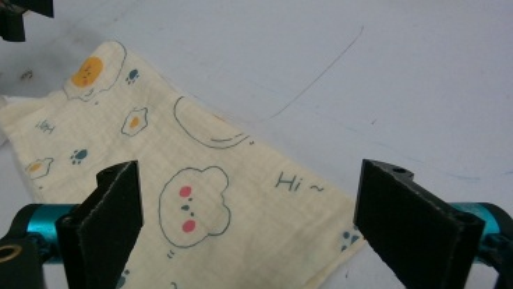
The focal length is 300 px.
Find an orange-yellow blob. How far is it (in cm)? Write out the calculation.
Position in the image: (85, 77)
Edges: (78, 85), (99, 59)
Span in pixels = sqrt((99 - 78)^2 + (85 - 59)^2) = 33 px
Actual span ≈ 3.4 cm
Depth = focal length * actual span / span in pixels = 300 * 3.4 / 33 = 30.9 cm
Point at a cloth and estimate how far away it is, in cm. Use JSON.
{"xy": [248, 232], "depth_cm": 17.5}
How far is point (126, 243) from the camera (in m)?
0.094
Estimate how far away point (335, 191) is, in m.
0.174
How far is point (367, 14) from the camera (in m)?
0.251
